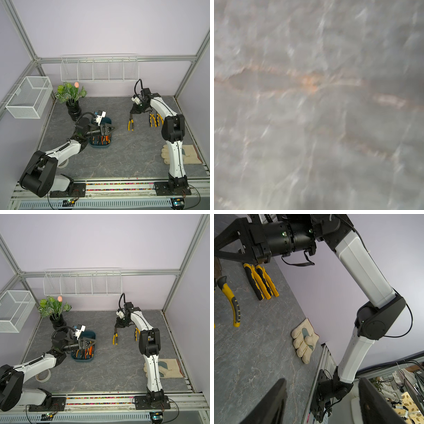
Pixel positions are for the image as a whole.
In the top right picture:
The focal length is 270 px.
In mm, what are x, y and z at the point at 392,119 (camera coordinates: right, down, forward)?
(34, 7, 152)

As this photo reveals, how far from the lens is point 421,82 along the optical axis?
0.487ft

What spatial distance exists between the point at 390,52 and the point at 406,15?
1.6cm

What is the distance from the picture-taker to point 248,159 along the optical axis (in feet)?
0.576

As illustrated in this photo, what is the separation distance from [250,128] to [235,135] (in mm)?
13

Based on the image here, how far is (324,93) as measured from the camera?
6.31 inches

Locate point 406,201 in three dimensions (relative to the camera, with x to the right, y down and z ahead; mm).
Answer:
(41, 46, 153)

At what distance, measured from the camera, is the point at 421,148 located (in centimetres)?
15.0

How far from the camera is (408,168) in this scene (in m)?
0.152

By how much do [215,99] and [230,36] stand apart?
0.138ft

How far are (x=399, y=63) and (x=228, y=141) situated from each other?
0.366ft

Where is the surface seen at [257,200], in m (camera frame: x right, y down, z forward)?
(-0.041, 0.060, 0.176)

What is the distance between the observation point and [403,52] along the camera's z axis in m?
0.149

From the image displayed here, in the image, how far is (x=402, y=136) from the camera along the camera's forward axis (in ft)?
0.498

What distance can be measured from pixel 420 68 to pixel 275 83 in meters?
0.075

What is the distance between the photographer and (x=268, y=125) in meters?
0.170

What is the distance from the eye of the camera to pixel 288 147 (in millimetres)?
168
